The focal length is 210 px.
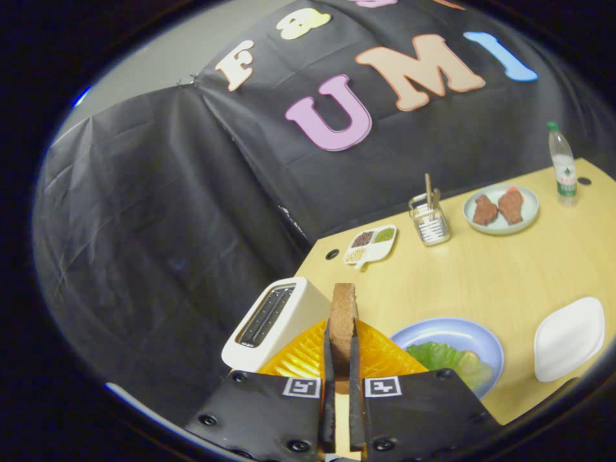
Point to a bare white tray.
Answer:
(569, 339)

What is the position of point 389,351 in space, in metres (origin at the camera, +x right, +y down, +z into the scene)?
(0.039, 0.072, 0.085)

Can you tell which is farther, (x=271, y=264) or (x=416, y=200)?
(x=271, y=264)

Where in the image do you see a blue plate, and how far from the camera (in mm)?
[482,339], 181 mm

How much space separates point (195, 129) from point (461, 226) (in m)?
1.190

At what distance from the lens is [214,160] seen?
86.3 cm

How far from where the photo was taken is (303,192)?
3.199ft

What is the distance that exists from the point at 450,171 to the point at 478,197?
0.223 m

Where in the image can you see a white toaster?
(273, 321)

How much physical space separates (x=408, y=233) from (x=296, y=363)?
0.585 m

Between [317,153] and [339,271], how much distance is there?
1.849 feet

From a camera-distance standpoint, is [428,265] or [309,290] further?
[428,265]

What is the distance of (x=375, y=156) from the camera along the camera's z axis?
28.93 inches

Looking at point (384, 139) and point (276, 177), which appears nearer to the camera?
point (384, 139)

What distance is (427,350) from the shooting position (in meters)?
0.224

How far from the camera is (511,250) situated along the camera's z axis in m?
0.275

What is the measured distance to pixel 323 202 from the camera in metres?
0.962

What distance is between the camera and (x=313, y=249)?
2.989 feet

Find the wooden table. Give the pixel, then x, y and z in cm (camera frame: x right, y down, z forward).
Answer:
(507, 276), at (35.4, 9.3, 24.4)

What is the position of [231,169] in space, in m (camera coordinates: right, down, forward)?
(-0.367, -0.324, 0.902)

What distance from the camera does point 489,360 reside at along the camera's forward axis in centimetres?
14.5
